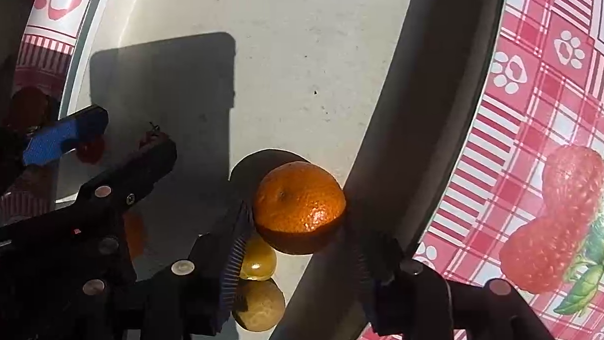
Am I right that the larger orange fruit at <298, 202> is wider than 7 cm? No.
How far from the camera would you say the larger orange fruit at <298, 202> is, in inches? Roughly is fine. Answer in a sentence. The camera is separated from the larger orange fruit at <298, 202> by 4 in.
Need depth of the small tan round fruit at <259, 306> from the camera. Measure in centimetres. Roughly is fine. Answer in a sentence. The small tan round fruit at <259, 306> appears at a camera distance of 13 cm.
